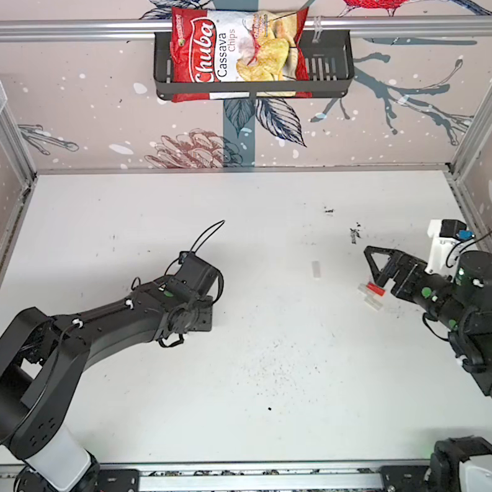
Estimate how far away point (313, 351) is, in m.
0.91
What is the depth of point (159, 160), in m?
1.25
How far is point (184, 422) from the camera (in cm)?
82.1
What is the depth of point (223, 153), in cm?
124.7
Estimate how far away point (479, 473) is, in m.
0.61
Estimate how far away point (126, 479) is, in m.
0.76
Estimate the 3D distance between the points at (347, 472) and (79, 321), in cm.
56.9
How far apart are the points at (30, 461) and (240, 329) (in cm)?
52.8
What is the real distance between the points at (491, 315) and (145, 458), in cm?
61.2
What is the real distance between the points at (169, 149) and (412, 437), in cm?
86.1
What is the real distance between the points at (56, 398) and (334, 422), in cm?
56.3
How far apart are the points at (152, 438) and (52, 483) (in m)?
0.24
